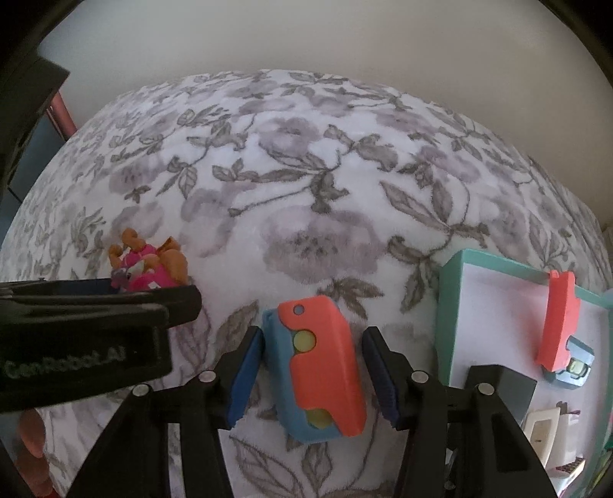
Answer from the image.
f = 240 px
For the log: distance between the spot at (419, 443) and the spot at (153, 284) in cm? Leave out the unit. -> 13.0
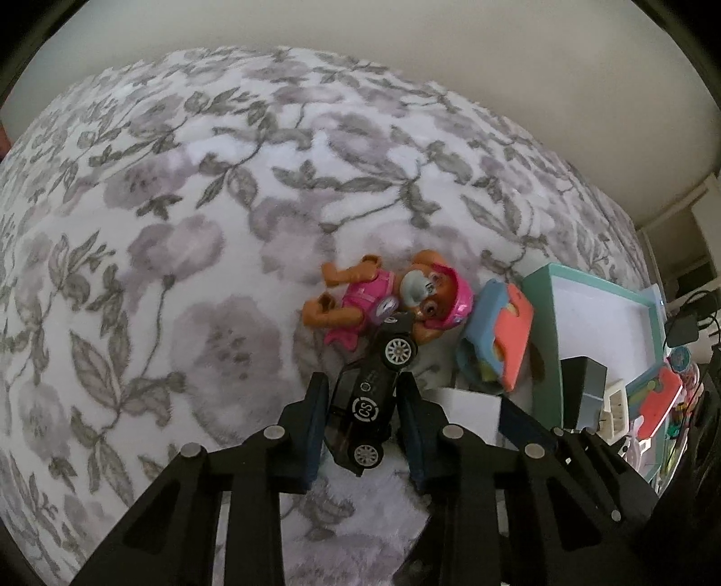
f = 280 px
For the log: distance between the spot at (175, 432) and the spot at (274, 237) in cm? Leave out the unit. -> 12.0
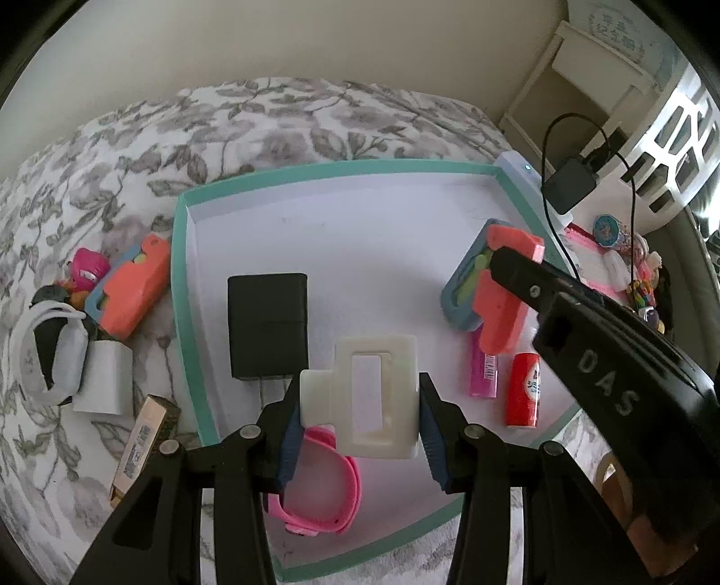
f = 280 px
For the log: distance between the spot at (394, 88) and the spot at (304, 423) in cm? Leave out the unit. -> 44.6
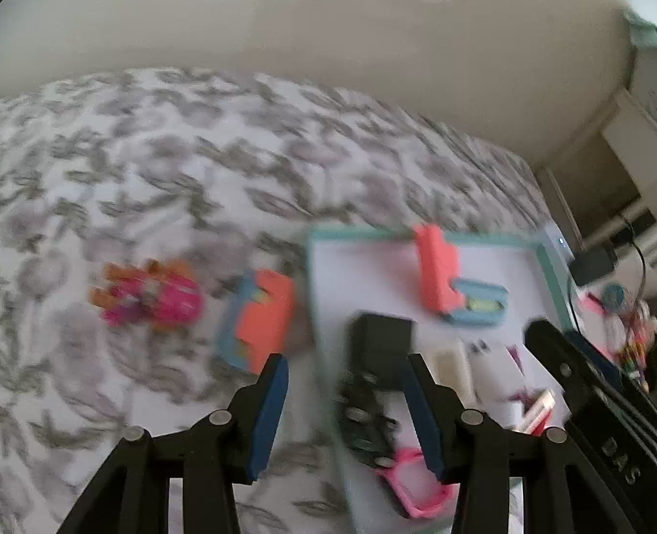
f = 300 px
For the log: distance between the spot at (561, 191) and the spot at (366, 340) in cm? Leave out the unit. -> 55.4
